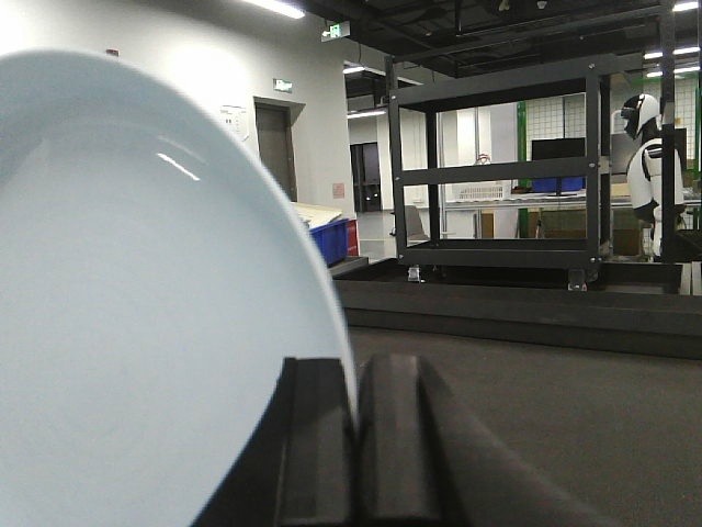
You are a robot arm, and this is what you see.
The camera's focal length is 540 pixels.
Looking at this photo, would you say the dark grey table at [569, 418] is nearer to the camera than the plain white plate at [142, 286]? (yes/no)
no
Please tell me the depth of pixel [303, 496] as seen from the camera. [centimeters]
It's roughly 7.1 cm from the lens.
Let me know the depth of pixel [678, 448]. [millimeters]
Somewhere near 655 mm.
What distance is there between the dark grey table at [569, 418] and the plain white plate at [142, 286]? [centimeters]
My estimate is 74.5 cm.
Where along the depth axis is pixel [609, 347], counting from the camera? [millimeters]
Estimated at 984 mm.
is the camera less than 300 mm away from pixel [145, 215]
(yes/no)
yes
